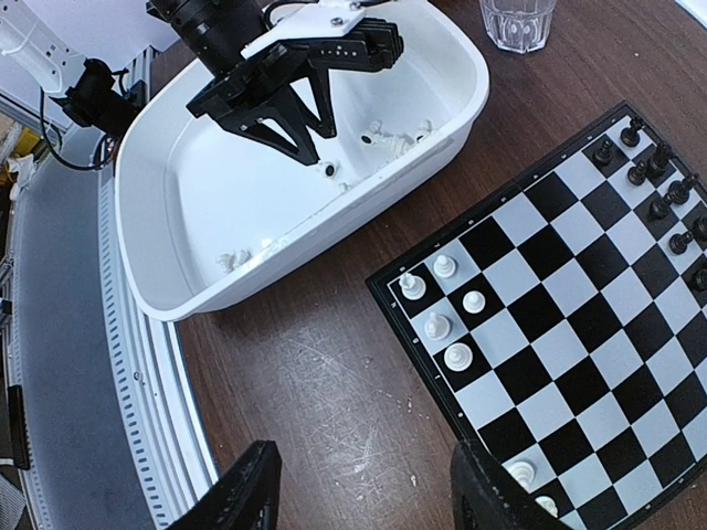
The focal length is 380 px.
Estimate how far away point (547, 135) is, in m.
0.286
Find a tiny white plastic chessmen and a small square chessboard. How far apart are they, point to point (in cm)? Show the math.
Tiny white plastic chessmen: at (457, 356), depth ≈ 24.6 cm
Small square chessboard: at (582, 385), depth ≈ 21.7 cm
Gap in the image plane ≈ 8.9 cm
Depth gap = 24.6 − 21.7 = 2.9 cm
Total distance = √(gap in the image plane² + depth gap²) = √(8.9² + 2.9²) = 9.4 cm
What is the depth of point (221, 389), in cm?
32.9
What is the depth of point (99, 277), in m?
0.434
